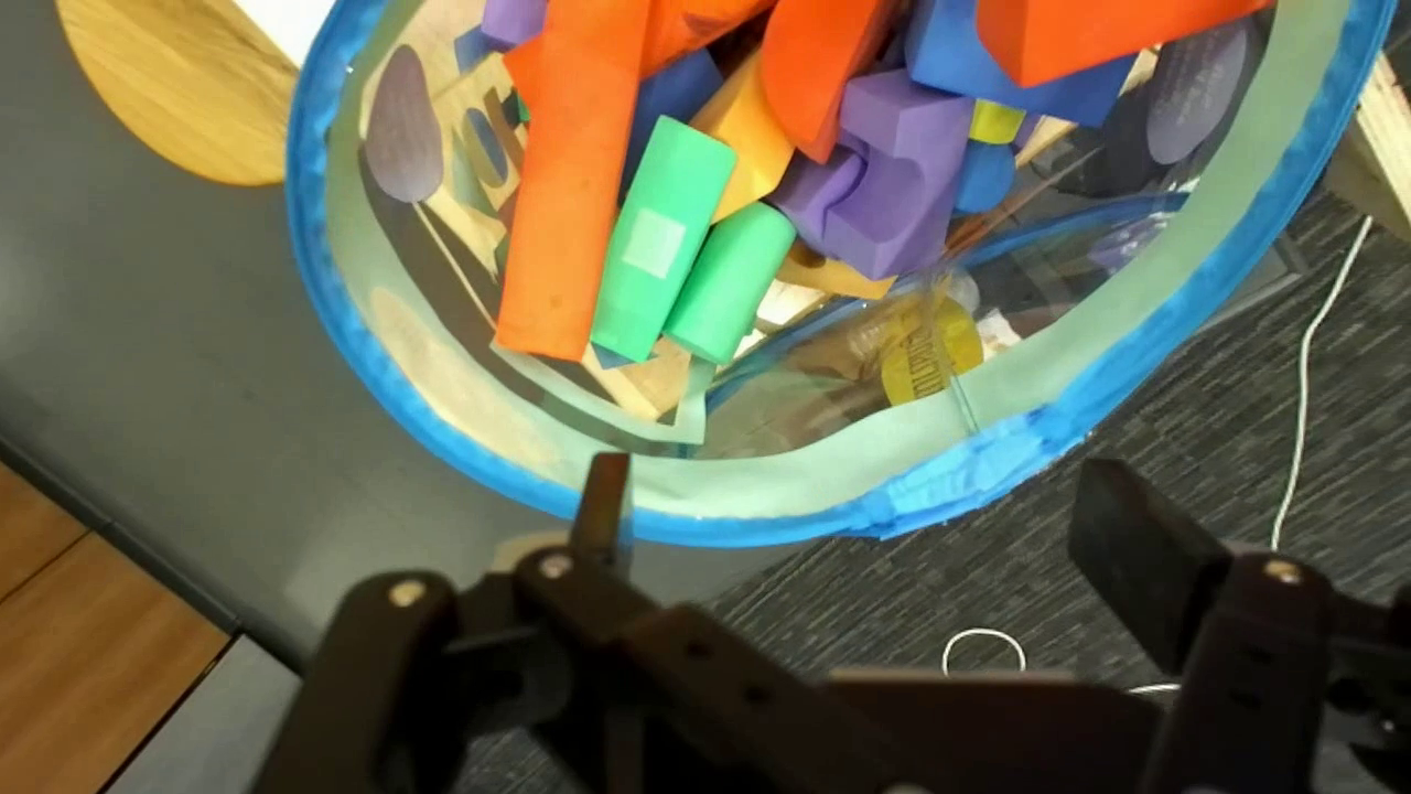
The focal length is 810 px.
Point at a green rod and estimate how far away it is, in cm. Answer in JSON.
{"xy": [734, 281], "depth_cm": 37.7}
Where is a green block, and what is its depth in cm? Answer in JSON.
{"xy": [666, 243], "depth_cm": 35.5}
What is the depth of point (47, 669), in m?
2.105
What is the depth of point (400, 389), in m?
0.299
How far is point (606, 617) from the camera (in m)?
0.102
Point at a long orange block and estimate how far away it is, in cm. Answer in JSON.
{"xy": [577, 188], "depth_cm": 31.5}
